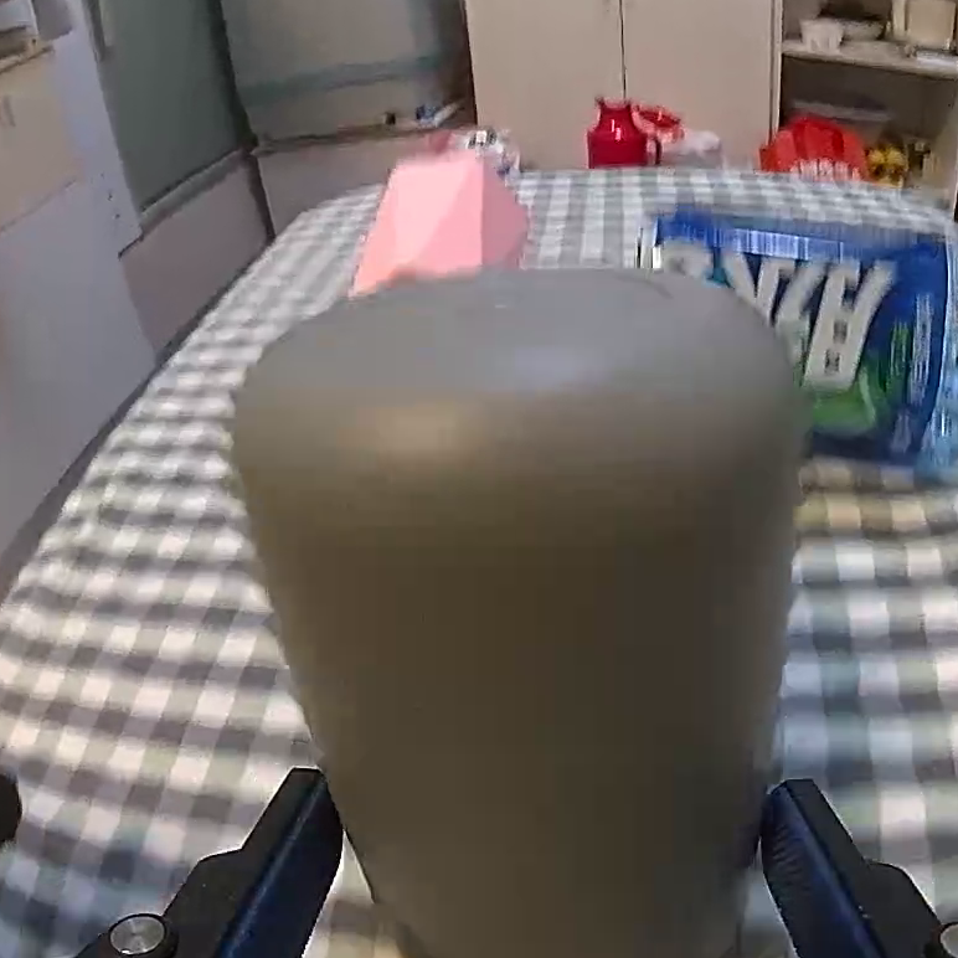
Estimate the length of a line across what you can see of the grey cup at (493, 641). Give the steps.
Actual size ~ 5.8 cm
Edge pixels: (274, 621), (782, 669)
Size in the image = sqrt((782 - 274)**2 + (669 - 621)**2) = 510 px
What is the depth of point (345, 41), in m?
1.384
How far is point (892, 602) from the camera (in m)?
0.185
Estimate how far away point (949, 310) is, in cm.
17.4
